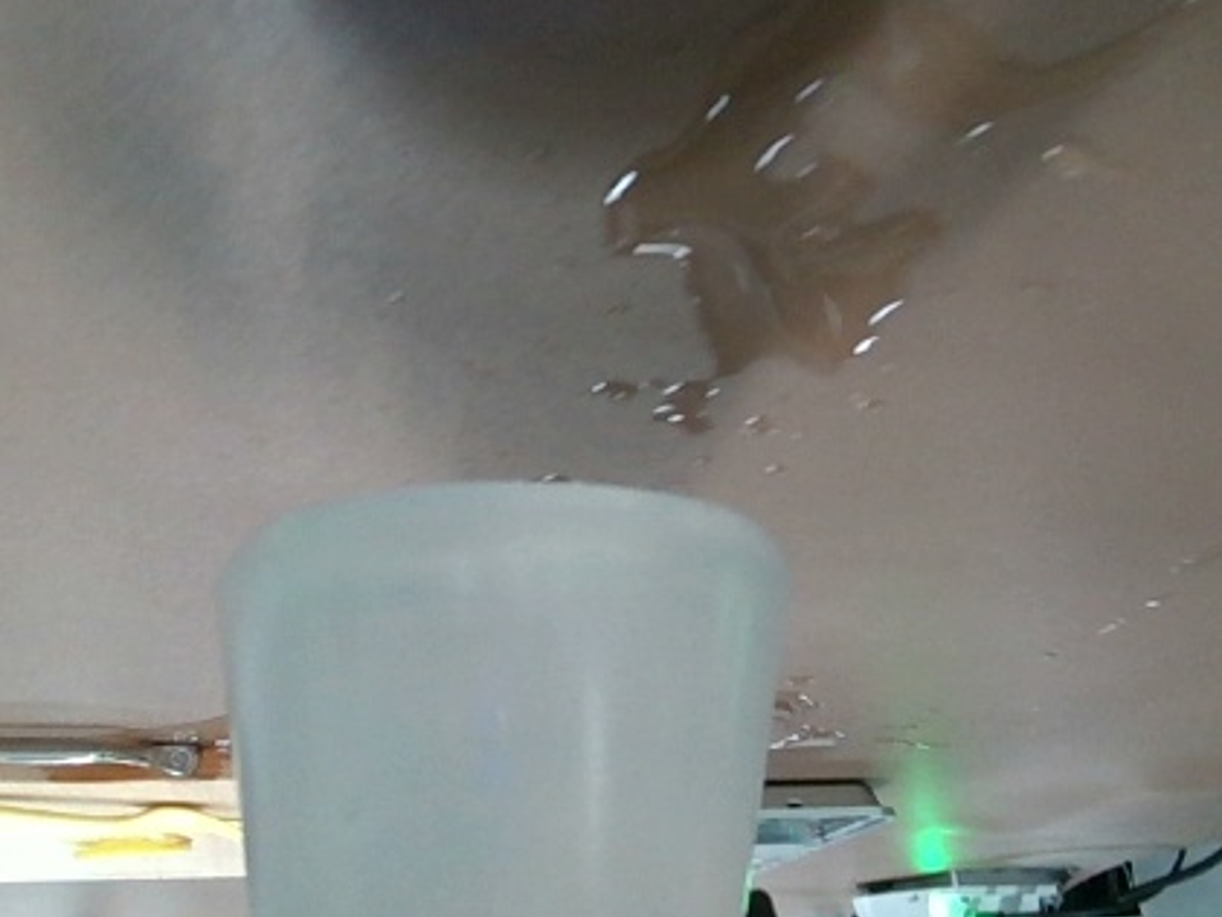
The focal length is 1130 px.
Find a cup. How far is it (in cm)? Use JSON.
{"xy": [503, 683], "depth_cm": 10.5}
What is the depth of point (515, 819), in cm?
10.4
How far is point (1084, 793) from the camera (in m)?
0.74
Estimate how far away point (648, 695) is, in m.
0.11
